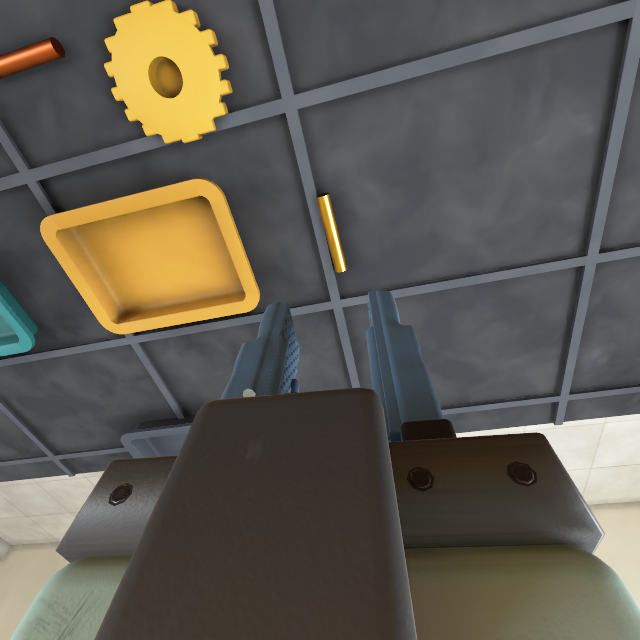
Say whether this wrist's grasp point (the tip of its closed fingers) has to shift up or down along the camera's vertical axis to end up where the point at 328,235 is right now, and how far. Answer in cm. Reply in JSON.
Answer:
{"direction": "up", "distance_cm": 6.5}

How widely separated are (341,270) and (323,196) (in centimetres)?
5.9

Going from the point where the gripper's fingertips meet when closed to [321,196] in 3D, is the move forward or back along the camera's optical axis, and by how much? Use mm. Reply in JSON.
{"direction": "forward", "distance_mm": 84}

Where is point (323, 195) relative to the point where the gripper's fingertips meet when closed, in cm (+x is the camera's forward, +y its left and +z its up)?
(8.5, 0.3, 9.0)

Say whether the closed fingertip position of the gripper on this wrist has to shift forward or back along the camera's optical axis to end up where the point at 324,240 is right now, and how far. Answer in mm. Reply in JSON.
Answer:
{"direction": "forward", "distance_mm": 106}

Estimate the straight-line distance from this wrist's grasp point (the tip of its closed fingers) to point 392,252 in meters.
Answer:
0.136

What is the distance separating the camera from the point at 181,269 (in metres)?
0.285

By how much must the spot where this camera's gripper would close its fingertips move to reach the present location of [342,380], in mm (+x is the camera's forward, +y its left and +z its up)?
(189, -17, -61)

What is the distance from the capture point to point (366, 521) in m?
0.038

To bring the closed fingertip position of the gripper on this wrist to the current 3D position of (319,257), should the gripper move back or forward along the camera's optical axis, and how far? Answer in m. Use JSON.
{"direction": "forward", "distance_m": 0.119}

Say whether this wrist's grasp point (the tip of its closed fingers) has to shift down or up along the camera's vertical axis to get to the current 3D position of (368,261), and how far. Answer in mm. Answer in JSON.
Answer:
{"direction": "up", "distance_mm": 49}

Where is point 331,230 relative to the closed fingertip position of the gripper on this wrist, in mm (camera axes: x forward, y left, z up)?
(96, -3, 68)

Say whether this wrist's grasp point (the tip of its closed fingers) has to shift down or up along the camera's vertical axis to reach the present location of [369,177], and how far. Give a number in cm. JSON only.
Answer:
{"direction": "up", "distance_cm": 10.3}

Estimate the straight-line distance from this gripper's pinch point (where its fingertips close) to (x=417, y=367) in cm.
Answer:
6.2

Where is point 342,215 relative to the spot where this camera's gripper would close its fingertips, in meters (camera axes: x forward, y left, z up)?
(0.100, -0.012, 0.080)

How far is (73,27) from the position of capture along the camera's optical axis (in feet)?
0.674

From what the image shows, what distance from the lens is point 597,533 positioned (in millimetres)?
52

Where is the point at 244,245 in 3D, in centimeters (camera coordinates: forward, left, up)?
(27.4, 6.1, 6.0)
